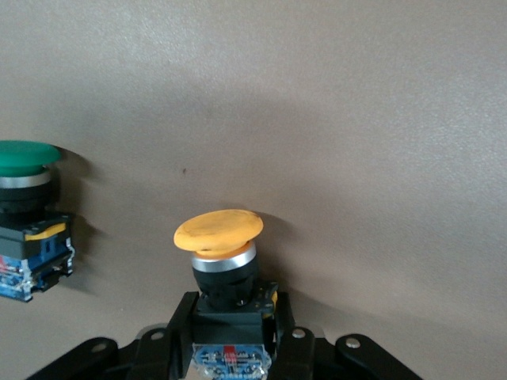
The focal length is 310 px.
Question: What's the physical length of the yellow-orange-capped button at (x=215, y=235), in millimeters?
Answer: 38

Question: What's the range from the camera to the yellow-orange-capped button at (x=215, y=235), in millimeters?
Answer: 127

